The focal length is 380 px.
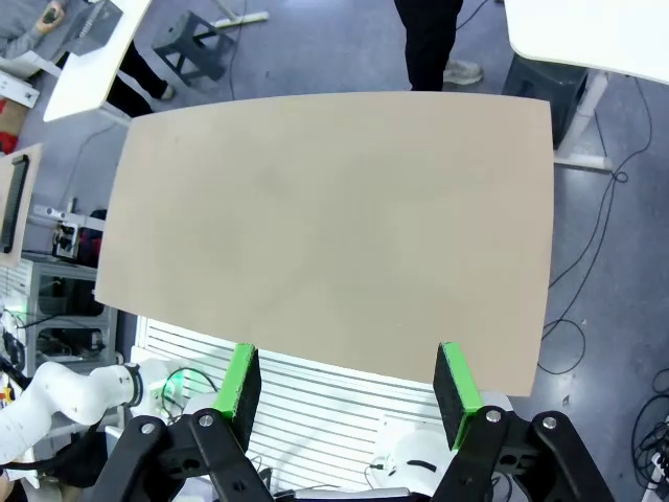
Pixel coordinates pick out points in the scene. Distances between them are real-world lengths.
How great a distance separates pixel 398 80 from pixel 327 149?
3.860 feet

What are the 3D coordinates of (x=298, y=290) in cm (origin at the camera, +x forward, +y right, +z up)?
(79.4, -7.8, -6.7)

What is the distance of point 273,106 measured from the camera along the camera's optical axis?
2.887ft

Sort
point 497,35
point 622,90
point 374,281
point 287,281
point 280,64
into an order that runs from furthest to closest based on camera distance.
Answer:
point 280,64 → point 497,35 → point 622,90 → point 287,281 → point 374,281

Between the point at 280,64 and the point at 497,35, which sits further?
the point at 280,64

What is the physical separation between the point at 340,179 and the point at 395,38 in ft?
4.709

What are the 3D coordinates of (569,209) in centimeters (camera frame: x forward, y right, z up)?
(141.0, 100.3, 20.9)

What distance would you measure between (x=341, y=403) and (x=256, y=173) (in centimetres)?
58.4

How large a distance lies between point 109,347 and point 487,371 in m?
2.167

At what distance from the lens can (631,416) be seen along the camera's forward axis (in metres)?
1.187

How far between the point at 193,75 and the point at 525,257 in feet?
7.577

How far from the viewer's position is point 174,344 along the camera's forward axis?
1.057 m

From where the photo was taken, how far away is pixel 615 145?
1.350m

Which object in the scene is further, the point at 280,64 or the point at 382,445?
the point at 280,64

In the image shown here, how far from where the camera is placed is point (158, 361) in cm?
104.7

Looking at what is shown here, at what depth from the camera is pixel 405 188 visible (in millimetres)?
746

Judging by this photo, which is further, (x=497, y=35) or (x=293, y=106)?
(x=497, y=35)

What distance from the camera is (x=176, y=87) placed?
226.3 centimetres

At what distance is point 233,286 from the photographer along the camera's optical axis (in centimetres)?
84.7

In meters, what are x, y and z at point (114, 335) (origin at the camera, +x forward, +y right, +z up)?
(2.038, -1.364, -0.473)

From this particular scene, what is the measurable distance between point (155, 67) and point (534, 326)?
9.501 ft

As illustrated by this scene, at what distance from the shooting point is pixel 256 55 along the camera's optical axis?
6.764ft

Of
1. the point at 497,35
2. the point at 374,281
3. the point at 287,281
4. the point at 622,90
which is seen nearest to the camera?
the point at 374,281
